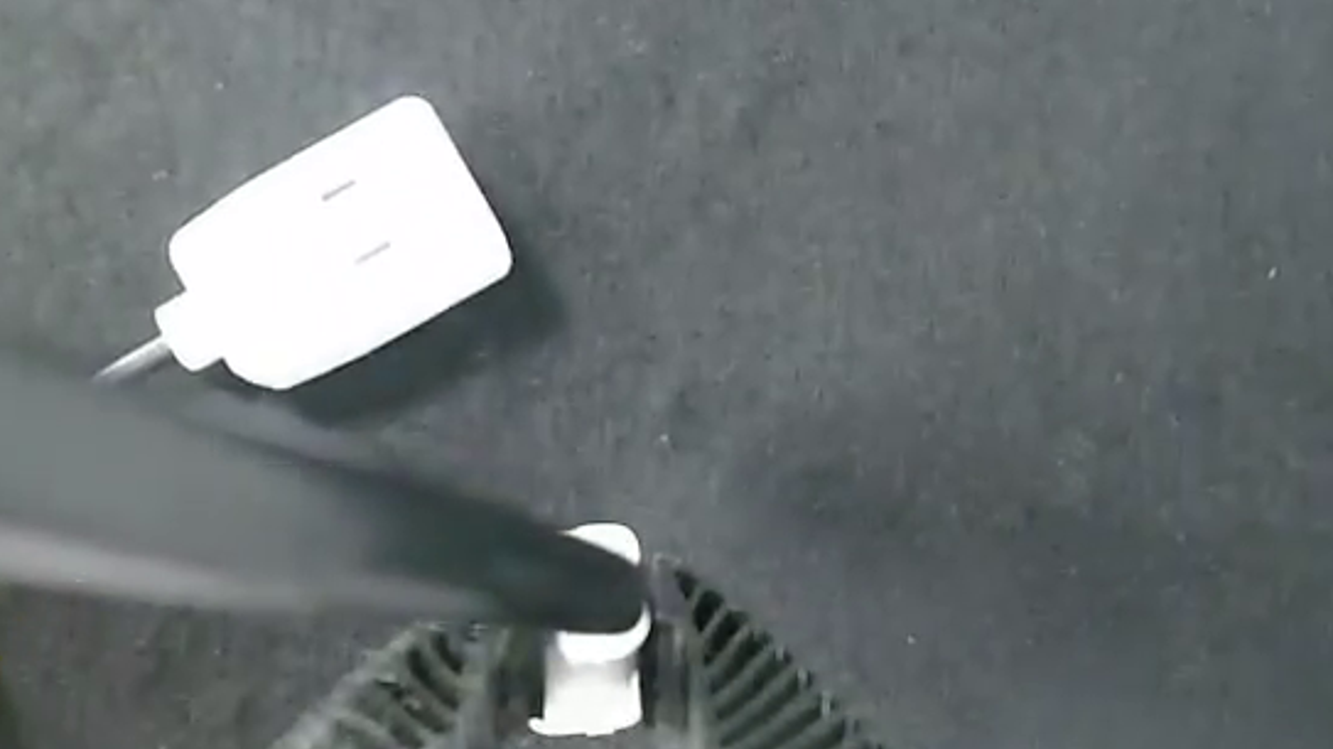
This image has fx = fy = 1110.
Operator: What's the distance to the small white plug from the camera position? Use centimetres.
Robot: 12.1 cm.
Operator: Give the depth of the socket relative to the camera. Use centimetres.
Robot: 17.4 cm.
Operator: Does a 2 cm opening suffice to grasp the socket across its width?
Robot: No.
